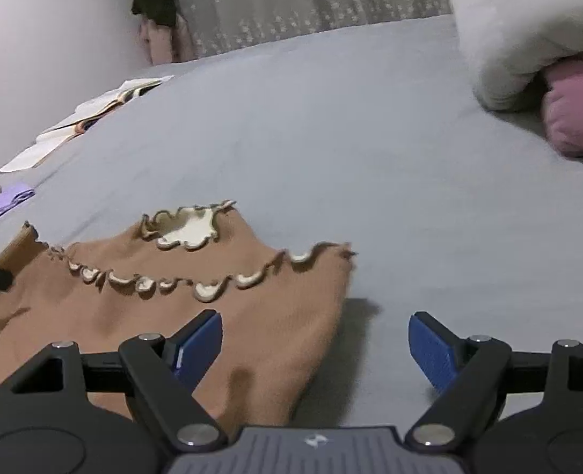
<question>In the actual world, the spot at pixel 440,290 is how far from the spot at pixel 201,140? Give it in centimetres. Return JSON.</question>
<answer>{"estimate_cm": 46.0}</answer>
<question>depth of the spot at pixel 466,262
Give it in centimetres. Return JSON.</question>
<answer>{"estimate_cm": 23.5}</answer>
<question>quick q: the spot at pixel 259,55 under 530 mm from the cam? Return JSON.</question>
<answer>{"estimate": false}</answer>
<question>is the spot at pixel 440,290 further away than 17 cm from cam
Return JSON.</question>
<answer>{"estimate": true}</answer>
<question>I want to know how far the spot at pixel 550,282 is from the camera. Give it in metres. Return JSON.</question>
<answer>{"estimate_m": 0.198}</answer>
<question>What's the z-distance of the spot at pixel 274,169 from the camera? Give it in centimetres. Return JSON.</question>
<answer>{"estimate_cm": 42.4}</answer>
